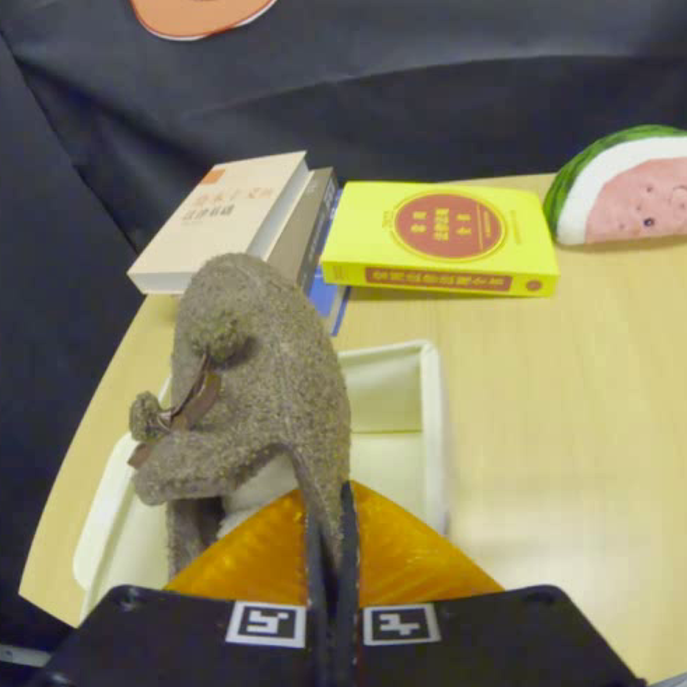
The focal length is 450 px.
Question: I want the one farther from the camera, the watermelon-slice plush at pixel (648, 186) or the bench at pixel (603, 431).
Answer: the watermelon-slice plush

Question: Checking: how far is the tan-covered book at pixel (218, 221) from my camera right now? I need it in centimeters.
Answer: approx. 54.5 centimeters

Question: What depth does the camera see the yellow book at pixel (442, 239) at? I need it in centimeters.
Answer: approx. 50.9 centimeters

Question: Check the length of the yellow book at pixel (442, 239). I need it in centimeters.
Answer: approx. 26.6 centimeters

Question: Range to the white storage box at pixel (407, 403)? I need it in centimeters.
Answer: approx. 31.0 centimeters

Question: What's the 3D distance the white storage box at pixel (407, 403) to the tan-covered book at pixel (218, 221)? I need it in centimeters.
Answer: approx. 36.4 centimeters

